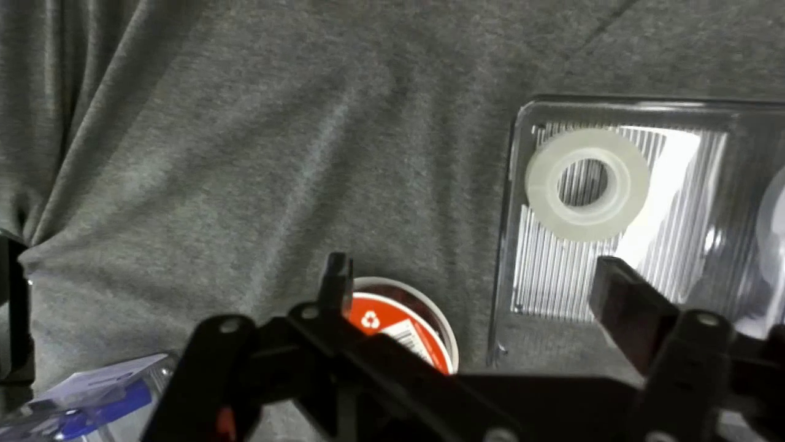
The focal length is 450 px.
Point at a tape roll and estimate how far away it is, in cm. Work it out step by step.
Position in the image: (592, 221)
Edge pixels: (525, 185), (648, 185)
Apparent size = 648 - 525 = 123 px
Physical size: about 6.0 cm
Distance = focal length * physical size / apparent size = 450 * 6.0 / 123 = 22.0 cm
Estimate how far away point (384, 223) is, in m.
0.264
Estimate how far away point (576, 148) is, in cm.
22.5
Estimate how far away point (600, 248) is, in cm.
24.4
